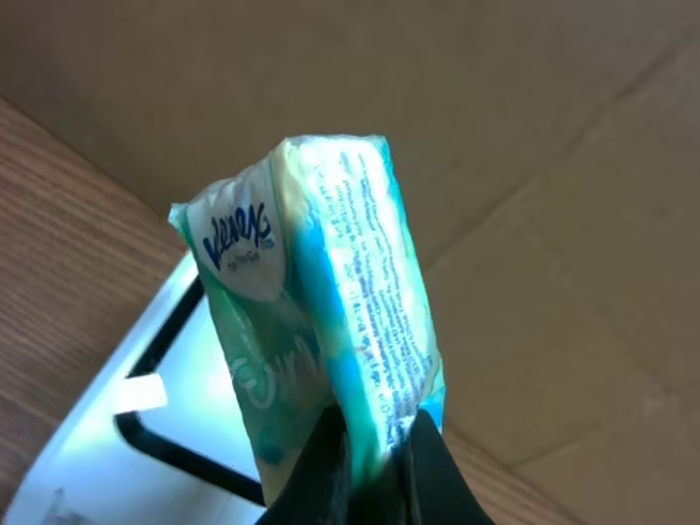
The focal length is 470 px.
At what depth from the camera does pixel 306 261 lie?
7.7cm

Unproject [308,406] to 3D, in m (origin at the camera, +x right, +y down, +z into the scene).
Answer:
(-0.008, 0.027, 0.090)

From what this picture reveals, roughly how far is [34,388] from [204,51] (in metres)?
0.165

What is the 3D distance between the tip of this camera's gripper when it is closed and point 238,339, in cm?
3.6

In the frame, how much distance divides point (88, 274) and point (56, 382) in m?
0.056

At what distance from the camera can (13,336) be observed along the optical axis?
8.35 inches

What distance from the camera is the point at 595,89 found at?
0.171 metres

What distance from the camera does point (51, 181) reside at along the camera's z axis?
264 mm

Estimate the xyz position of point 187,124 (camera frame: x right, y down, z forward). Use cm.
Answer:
(-8.4, -7.2, 25.5)

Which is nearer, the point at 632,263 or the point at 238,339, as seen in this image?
the point at 238,339

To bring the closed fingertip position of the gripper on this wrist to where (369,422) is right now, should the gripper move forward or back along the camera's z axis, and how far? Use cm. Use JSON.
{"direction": "back", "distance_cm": 1.7}

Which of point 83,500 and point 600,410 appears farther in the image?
point 600,410

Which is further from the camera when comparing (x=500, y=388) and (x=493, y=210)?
(x=500, y=388)

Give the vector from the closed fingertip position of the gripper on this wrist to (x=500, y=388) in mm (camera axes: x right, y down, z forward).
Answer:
(82, 41, 181)

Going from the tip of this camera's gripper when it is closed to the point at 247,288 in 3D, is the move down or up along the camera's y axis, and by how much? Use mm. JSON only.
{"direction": "up", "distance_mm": 30}

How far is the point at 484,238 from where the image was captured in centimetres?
22.4

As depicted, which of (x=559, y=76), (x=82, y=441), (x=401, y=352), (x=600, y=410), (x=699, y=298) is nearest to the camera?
(x=401, y=352)

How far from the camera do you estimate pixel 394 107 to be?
0.676ft

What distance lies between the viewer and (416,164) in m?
0.217

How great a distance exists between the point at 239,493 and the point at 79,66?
23.4cm

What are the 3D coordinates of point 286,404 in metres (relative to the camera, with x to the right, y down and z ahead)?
(-0.012, 0.028, 0.094)

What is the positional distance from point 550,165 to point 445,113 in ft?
0.163

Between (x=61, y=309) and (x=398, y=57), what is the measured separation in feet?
0.618

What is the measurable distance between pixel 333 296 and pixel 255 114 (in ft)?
0.596

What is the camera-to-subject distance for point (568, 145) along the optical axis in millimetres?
186

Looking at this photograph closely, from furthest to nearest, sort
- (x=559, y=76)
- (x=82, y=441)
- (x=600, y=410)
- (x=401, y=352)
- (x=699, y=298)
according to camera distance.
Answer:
(x=600, y=410) > (x=699, y=298) > (x=559, y=76) > (x=82, y=441) > (x=401, y=352)

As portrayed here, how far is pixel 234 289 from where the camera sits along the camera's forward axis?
95mm
